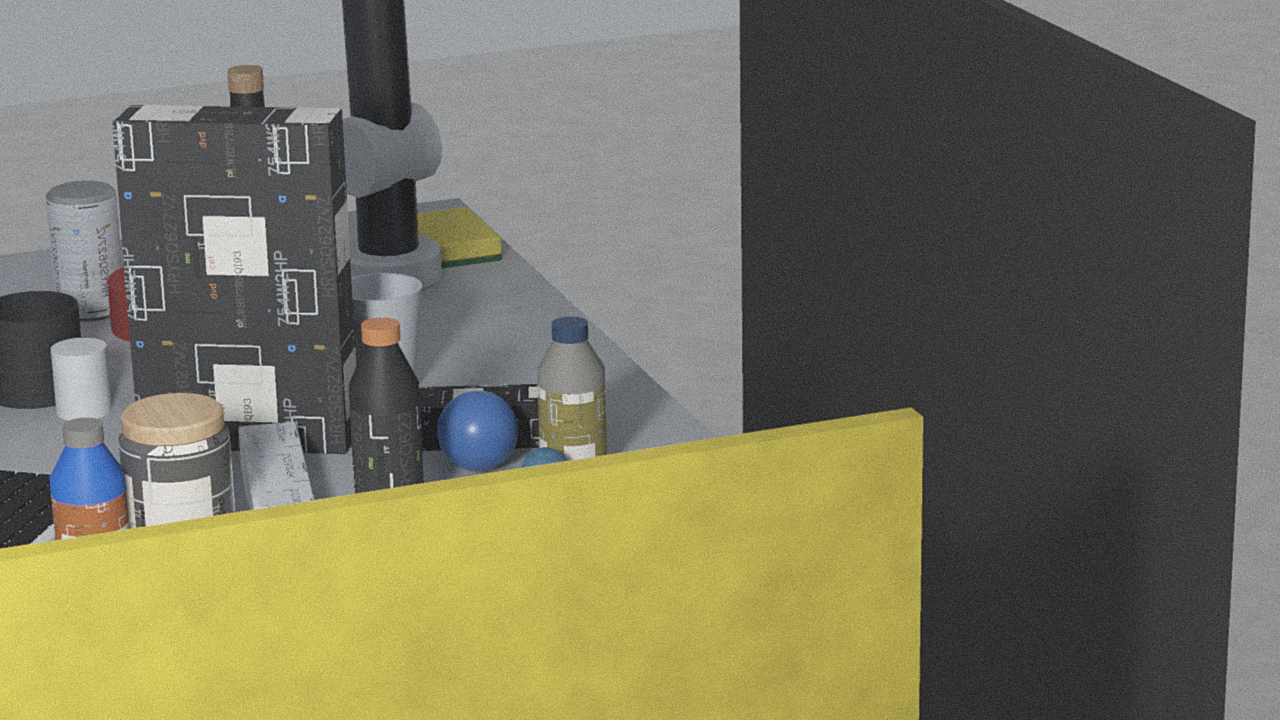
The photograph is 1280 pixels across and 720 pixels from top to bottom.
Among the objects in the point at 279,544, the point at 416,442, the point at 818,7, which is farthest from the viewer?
the point at 818,7

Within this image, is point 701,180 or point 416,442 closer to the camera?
point 416,442

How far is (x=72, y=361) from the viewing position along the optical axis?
2635 millimetres

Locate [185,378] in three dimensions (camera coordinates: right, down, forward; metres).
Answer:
(-0.381, 0.016, 2.563)

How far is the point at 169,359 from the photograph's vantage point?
255.9 cm

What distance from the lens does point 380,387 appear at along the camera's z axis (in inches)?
93.51

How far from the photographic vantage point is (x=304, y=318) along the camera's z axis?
2.530 meters

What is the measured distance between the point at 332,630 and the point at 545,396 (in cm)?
44.4

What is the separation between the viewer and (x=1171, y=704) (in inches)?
101.57

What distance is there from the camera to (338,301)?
252.3 cm

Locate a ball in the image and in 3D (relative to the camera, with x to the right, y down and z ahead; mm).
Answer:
[477, 430], at (-132, 57, 2490)

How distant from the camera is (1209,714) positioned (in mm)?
2531

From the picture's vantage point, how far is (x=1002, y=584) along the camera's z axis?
2867mm

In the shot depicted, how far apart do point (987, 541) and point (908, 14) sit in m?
0.504

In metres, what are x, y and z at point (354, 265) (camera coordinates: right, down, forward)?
(-0.275, -0.091, 2.946)

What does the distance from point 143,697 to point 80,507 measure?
25.8cm

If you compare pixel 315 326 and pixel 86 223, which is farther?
pixel 86 223

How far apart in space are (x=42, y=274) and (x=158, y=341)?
519mm

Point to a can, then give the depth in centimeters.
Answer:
(84,243), 286.7 centimeters
